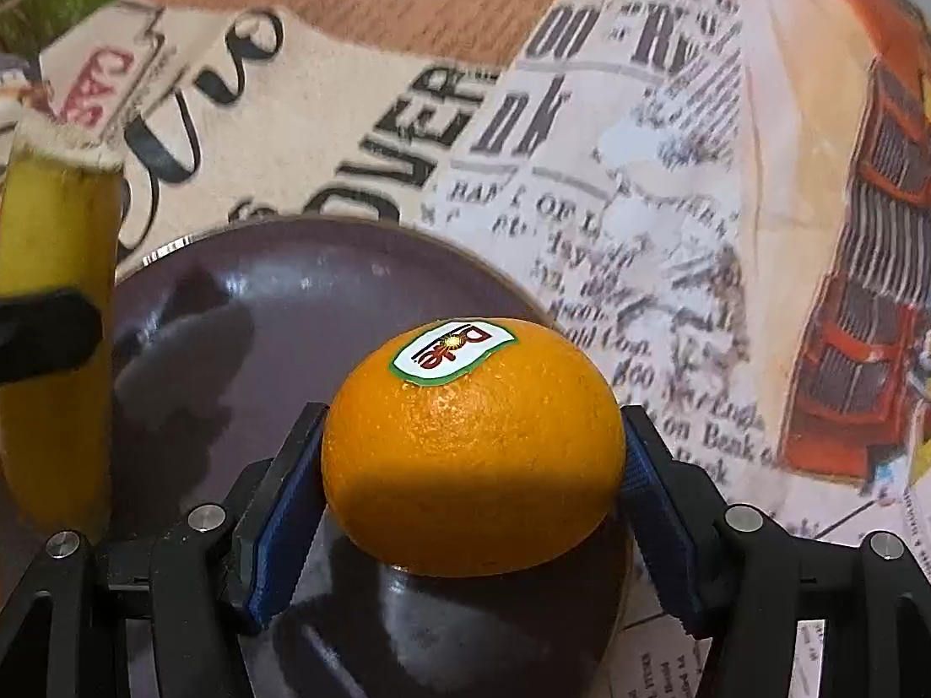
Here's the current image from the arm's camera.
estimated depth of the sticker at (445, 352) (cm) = 8.9
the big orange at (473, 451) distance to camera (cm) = 8.0
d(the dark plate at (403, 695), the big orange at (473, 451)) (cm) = 7.7
